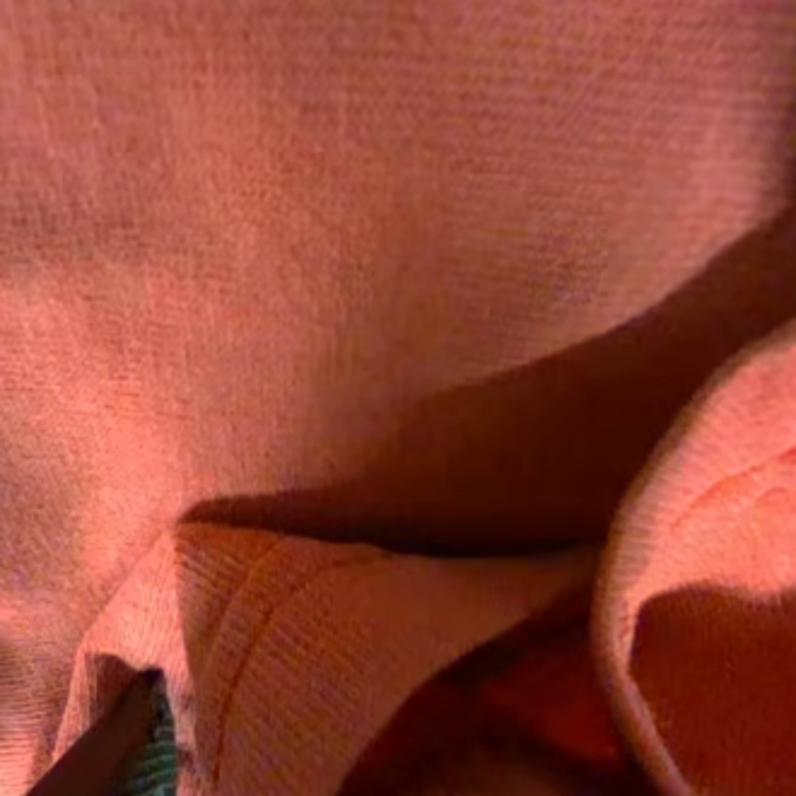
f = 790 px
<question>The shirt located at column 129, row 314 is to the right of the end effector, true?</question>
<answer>No</answer>
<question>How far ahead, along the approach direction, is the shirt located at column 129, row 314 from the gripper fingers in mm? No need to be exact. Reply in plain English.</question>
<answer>Approx. 11 mm.</answer>
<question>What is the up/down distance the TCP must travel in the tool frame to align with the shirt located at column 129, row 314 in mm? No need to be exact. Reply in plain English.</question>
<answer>Looks like 47 mm up.</answer>
